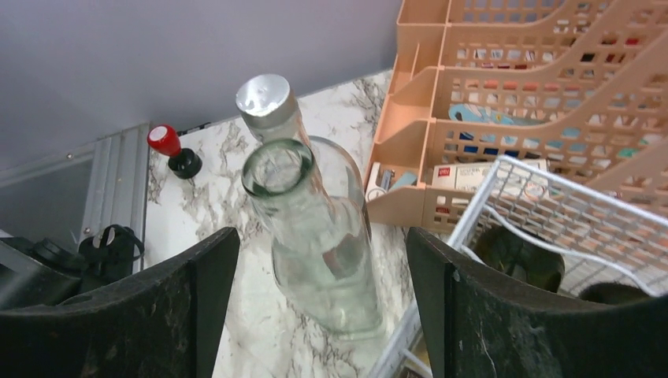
With focus locked on the bottle located at (312,218), does the red-topped stopper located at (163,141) sit behind the focus or in front of the focus? Behind the focus
In a swap of the red-topped stopper and the bottle located at (312,218), is the bottle located at (312,218)'s trip across the image toward the right or left? Left
Suppose a check flags an error unless the red-topped stopper sits right of the gripper from the camera's view. Would the check pass? No
If they were matching objects, which would take up more pixels in this wrist-camera shot, the bottle located at (312,218) or the red-topped stopper? The bottle
